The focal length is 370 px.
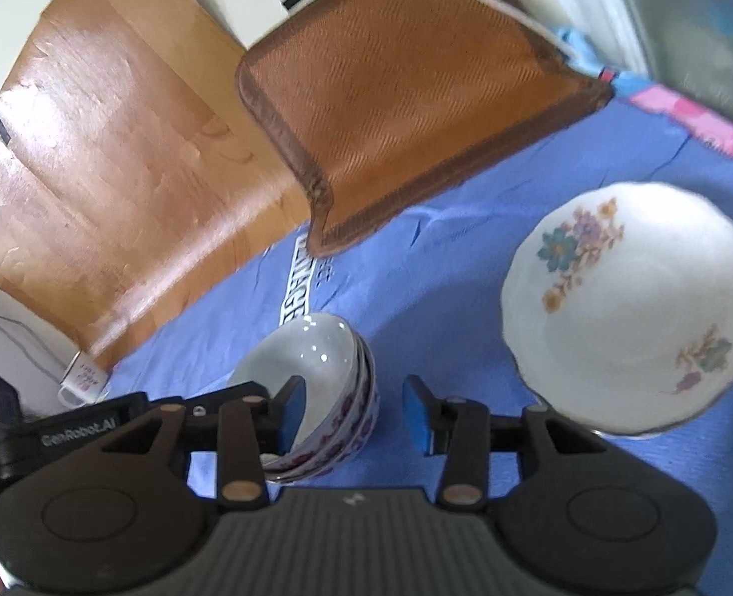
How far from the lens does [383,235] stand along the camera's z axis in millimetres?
316

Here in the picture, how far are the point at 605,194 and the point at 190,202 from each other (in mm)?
553

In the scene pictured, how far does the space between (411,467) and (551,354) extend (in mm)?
85

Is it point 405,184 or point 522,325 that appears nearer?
point 522,325

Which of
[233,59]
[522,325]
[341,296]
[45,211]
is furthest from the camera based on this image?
[45,211]

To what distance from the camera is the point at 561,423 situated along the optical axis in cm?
7.8

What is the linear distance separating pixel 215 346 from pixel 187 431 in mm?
337

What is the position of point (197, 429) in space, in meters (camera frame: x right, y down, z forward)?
(-0.041, 0.032, 0.080)

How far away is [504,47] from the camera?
0.360m

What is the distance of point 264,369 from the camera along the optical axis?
7.18 inches

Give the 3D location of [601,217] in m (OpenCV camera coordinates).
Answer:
(0.116, -0.039, 0.154)

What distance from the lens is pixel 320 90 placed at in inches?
15.99

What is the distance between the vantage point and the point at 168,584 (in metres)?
0.032

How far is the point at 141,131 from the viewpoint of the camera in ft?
1.432

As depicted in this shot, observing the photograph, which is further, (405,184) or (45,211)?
(45,211)

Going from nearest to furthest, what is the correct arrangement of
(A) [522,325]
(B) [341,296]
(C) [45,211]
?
(A) [522,325]
(B) [341,296]
(C) [45,211]

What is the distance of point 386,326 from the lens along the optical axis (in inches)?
9.37

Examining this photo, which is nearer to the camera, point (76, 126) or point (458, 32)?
point (458, 32)

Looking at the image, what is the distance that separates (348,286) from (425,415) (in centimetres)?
20.7

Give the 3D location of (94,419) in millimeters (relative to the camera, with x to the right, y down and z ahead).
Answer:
(-105, 48, 111)

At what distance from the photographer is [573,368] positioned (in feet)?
0.425

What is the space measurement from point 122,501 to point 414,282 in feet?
0.717

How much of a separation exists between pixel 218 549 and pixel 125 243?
2.205ft
